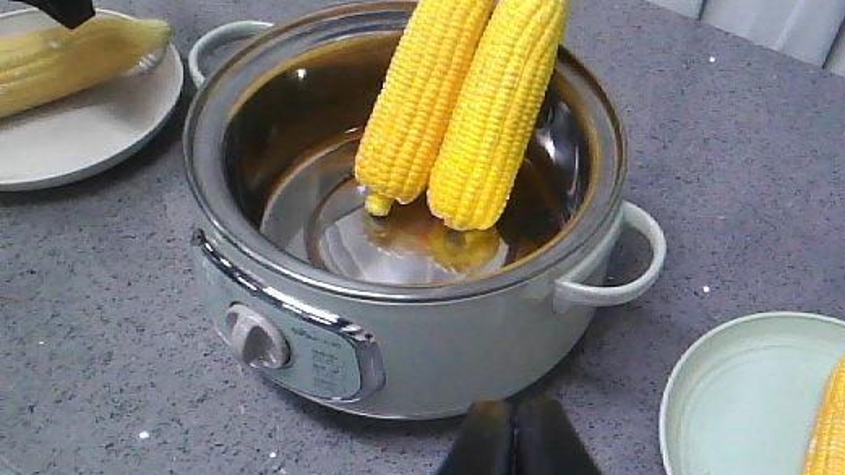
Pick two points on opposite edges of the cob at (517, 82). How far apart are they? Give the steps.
Real size ≈ 4.4 cm
Edge pixels: (472, 66), (544, 92)
Size in the image = √((544 − 472)² + (92 − 66)²) = 77 px
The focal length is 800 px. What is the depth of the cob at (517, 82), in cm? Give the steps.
Distance = focal length × real size ÷ size in the image = 800 × 4.4 ÷ 77 = 45.7 cm
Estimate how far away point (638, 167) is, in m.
0.64
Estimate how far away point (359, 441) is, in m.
0.46
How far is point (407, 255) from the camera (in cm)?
50.2
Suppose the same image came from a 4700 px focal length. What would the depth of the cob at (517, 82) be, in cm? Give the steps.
Distance = focal length × real size ÷ size in the image = 4700 × 4.4 ÷ 77 = 268.6 cm
